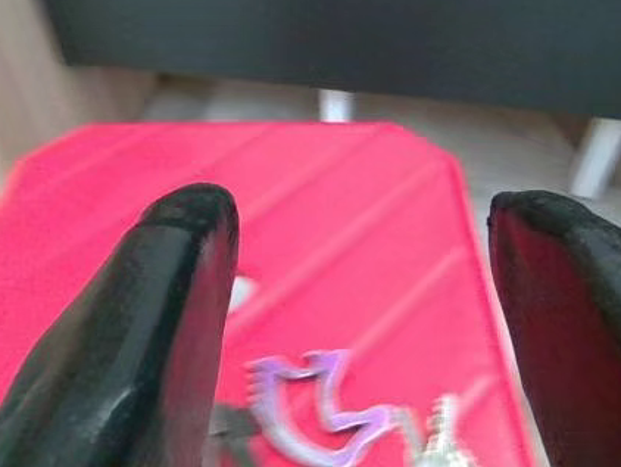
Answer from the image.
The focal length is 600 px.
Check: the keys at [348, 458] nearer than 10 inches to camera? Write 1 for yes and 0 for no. 1
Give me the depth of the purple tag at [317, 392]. 9.4 inches
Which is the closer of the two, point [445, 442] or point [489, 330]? point [445, 442]
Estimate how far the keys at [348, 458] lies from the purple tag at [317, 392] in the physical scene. 1.2 inches
